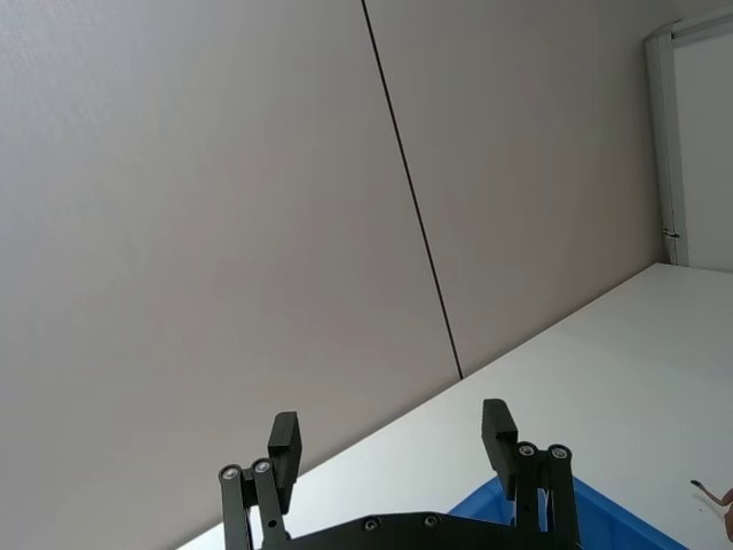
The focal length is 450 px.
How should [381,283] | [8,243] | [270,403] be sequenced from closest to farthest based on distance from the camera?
1. [8,243]
2. [270,403]
3. [381,283]

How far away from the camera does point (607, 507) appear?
0.985ft

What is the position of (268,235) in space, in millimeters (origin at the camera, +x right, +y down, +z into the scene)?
(-103, -34, 467)

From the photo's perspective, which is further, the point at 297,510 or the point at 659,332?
the point at 659,332

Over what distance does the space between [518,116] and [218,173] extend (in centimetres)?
38.0

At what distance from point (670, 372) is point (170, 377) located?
53.5 cm

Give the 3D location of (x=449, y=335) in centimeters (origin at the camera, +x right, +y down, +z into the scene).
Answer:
(10.6, 8.7, 58.9)

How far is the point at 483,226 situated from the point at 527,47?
229mm

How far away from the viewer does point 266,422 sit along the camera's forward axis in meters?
0.49

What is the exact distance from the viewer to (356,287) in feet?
1.71

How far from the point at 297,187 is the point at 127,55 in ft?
0.62

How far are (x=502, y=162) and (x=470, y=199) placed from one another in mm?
67

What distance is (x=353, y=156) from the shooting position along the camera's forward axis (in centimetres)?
49.4

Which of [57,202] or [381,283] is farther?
[381,283]

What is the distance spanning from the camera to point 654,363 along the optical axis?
20.47 inches

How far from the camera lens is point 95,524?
428mm

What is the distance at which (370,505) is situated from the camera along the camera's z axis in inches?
17.21

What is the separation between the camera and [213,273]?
44.9cm

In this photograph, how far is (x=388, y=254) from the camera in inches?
20.96

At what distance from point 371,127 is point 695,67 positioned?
45.1 cm

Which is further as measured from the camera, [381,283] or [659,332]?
[659,332]

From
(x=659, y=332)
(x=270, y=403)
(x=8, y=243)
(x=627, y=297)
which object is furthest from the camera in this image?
(x=627, y=297)

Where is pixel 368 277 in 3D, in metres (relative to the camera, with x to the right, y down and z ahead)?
(0.000, 0.011, 0.525)
